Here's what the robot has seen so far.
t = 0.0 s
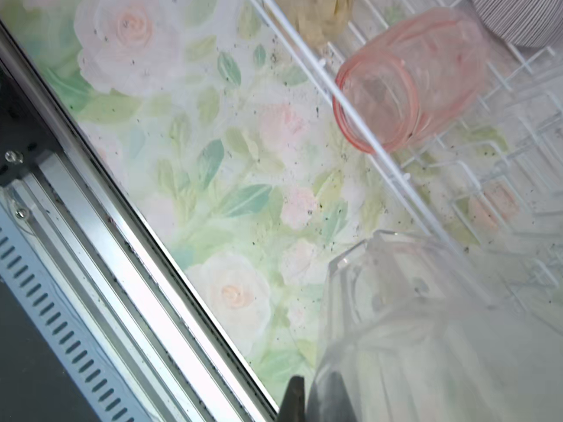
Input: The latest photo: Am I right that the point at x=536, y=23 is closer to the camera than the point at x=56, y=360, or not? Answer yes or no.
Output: Yes
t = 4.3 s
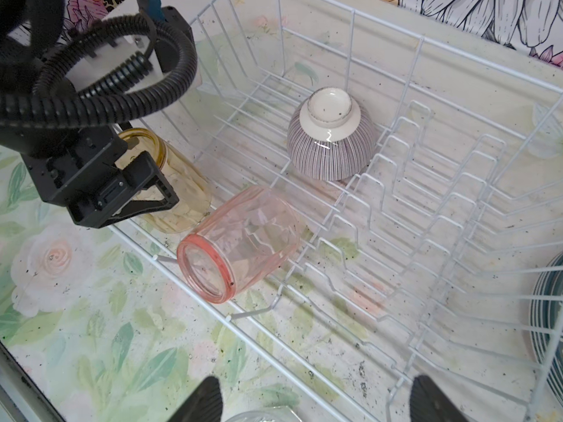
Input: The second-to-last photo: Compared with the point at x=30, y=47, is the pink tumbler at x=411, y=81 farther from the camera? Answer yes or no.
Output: No
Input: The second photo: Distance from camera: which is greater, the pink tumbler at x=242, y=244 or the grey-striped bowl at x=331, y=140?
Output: The grey-striped bowl
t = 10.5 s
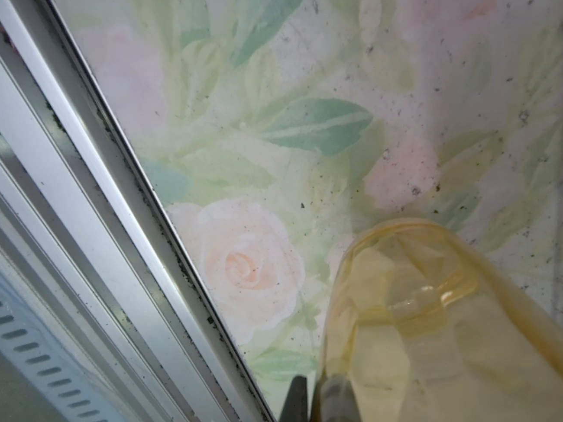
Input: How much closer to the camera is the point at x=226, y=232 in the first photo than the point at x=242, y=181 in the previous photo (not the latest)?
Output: 110mm
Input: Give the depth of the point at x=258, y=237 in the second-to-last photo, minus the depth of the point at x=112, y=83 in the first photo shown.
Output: -57mm
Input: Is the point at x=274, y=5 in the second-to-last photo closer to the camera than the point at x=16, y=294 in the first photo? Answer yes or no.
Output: No
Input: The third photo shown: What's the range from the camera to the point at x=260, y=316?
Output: 188mm
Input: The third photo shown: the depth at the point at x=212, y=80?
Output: 141mm
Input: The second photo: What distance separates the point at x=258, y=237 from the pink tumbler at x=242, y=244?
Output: 17mm
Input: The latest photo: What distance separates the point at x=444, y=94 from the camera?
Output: 134mm
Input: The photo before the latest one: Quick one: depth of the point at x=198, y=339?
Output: 333mm
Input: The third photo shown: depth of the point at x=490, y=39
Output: 124mm
